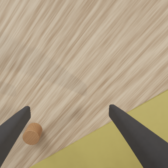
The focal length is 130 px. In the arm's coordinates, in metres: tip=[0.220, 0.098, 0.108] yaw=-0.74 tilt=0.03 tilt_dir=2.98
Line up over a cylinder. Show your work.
Cylinder: at (32, 134)
Where the gripper would land: (70, 98)
Error right in the picture ≈ -0.054 m
Error up in the picture ≈ -0.045 m
Picture right, in the arm's axes = (cos(yaw), sin(yaw)) = (cos(-0.74), sin(-0.74)) = (0.738, -0.674)
Picture up, in the arm's axes = (-sin(yaw), cos(yaw)) = (0.674, 0.738)
Move = error right × picture right + error up × picture up = -0.054 × (0.738, -0.674) + (-0.045) × (0.674, 0.738) = (-0.070, 0.003) m
Goal = tip + move = (0.220, 0.098) + (-0.070, 0.003) = (0.150, 0.101) m
Distance to move = √((-0.070)² + 0.003²) = 0.070 m
Lined up already (within 0.02 m)? 0.070 ≥ 0.02, so no
